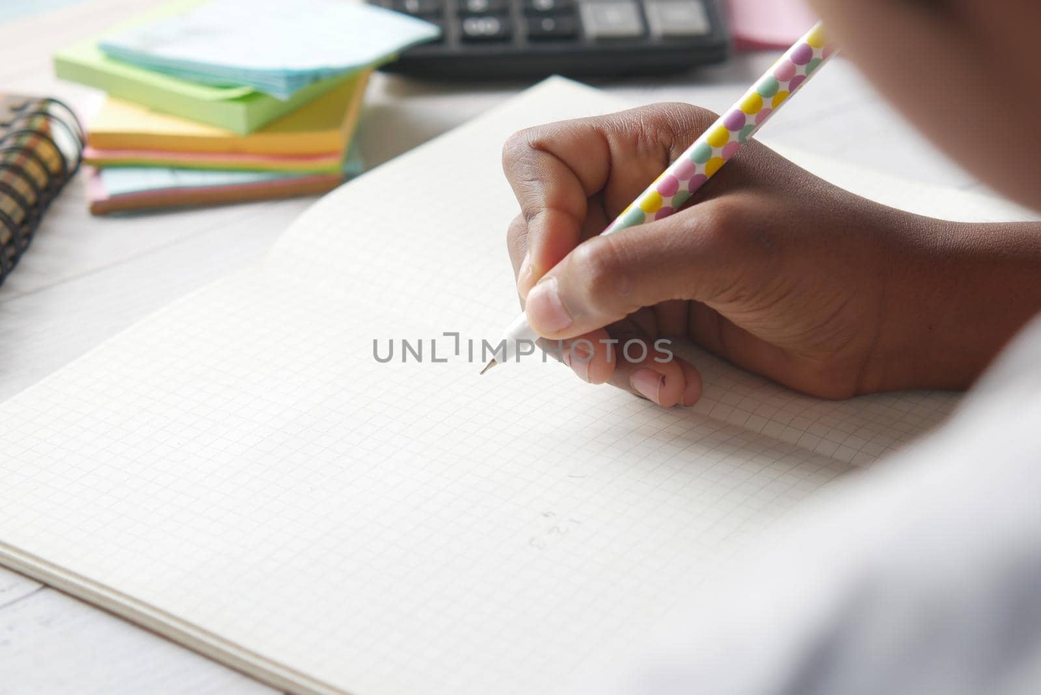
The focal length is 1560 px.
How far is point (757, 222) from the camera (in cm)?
38.1
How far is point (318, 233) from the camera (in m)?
0.456
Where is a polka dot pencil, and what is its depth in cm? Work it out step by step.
Position in the image: (703, 157)
Opposite edges: (481, 373), (827, 38)
Apparent size = sqrt((827 - 481)^2 + (373 - 38)^2) = 482 px
Physical size: about 12.0 cm
Depth = focal length * physical size / apparent size = 1560 * 12.0 / 482 = 38.8 cm
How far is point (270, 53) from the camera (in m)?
0.513
